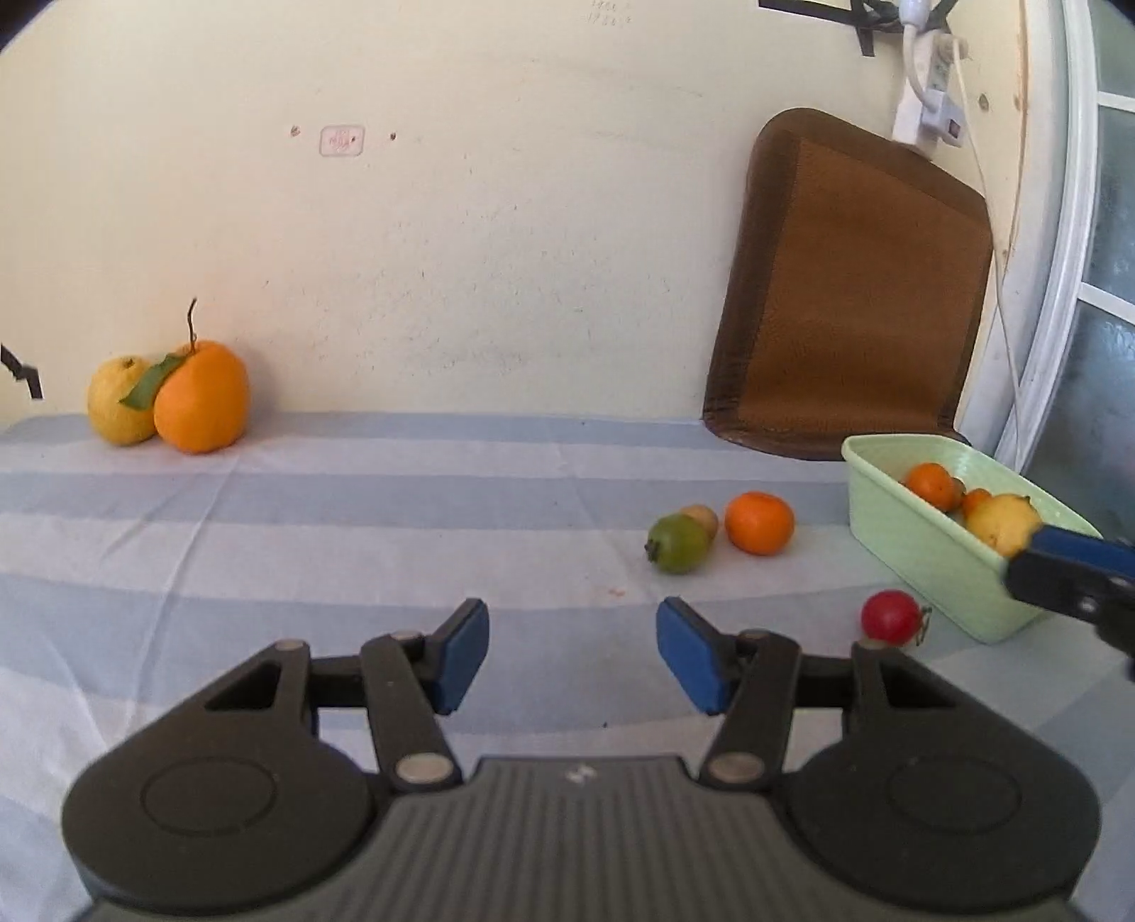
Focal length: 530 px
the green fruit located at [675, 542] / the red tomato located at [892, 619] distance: 11 centimetres
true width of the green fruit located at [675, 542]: 3 centimetres
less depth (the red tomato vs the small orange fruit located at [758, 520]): the red tomato
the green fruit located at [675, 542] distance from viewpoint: 24 centimetres
